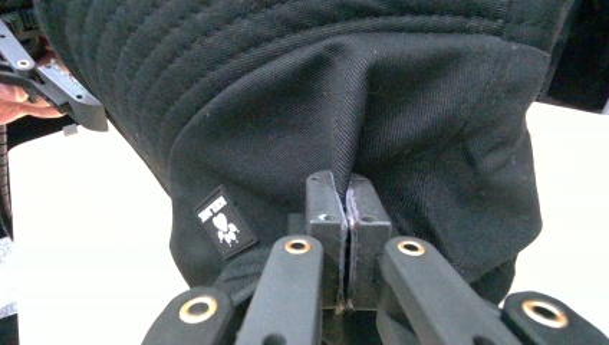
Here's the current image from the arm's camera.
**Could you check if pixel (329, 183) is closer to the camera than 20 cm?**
yes

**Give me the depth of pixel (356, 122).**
Pixel (356, 122) sits 9.5 cm from the camera.

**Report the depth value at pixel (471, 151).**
From the viewpoint of this photo, pixel (471, 151) is 10.2 cm away.

